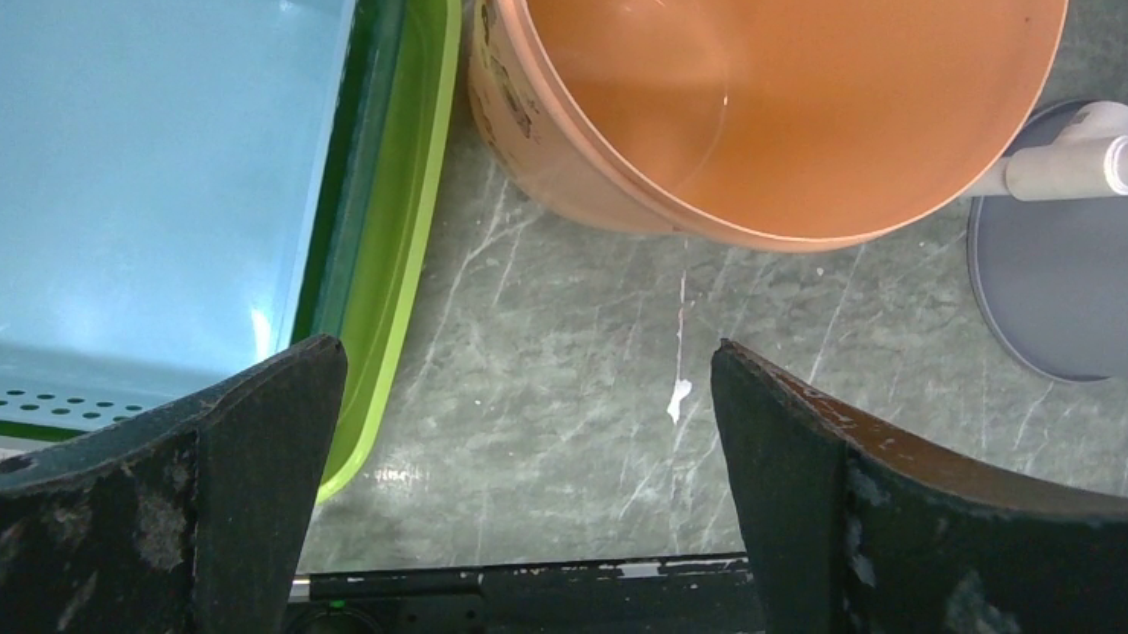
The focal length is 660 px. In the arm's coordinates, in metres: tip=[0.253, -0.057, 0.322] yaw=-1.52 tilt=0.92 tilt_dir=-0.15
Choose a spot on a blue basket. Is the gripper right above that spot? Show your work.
Blue basket: pixel (128, 28)
Where the gripper would land: (429, 301)
Offset right in the picture ≈ -0.173 m
Offset up in the picture ≈ 0.155 m
Picture right, in the arm's axes = (cos(yaw), sin(yaw)) = (cos(-1.52), sin(-1.52)) = (0.051, -0.999)
Picture up, in the arm's axes = (-sin(yaw), cos(yaw)) = (0.999, 0.051)
Move = offset right × picture right + offset up × picture up = -0.173 × (0.051, -0.999) + 0.155 × (0.999, 0.051) = (0.146, 0.181) m
New position = tip + move = (0.253, -0.057) + (0.146, 0.181) = (0.399, 0.124) m
Distance to move = √(0.146² + 0.181²) = 0.233 m
Lined up (within 0.02 m)? 0.233 ≥ 0.02, so no
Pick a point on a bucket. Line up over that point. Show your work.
Bucket: pixel (756, 69)
Where the gripper would land: (429, 301)
Offset right in the picture ≈ 0.219 m
Offset up in the picture ≈ 0.163 m
Picture right, in the arm's axes = (cos(yaw), sin(yaw)) = (cos(-1.52), sin(-1.52)) = (0.051, -0.999)
Picture up, in the arm's axes = (-sin(yaw), cos(yaw)) = (0.999, 0.051)
Move = offset right × picture right + offset up × picture up = 0.219 × (0.051, -0.999) + 0.163 × (0.999, 0.051) = (0.174, -0.210) m
New position = tip + move = (0.253, -0.057) + (0.174, -0.210) = (0.427, -0.267) m
Distance to move = √(0.174² + (-0.210)²) = 0.273 m
Lined up to begin with (within 0.02 m)? 0.273 ≥ 0.02, so no
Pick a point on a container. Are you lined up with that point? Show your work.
Container: pixel (416, 147)
Where the gripper would land: (429, 301)
Offset right in the picture ≈ -0.012 m
Offset up in the picture ≈ 0.097 m
Picture right, in the arm's axes = (cos(yaw), sin(yaw)) = (cos(-1.52), sin(-1.52)) = (0.051, -0.999)
Picture up, in the arm's axes = (-sin(yaw), cos(yaw)) = (0.999, 0.051)
Move = offset right × picture right + offset up × picture up = -0.012 × (0.051, -0.999) + 0.097 × (0.999, 0.051) = (0.096, 0.017) m
New position = tip + move = (0.253, -0.057) + (0.096, 0.017) = (0.349, -0.040) m
Distance to move = √(0.096² + 0.017²) = 0.097 m
Lined up (within 0.02 m)? 0.097 ≥ 0.02, so no
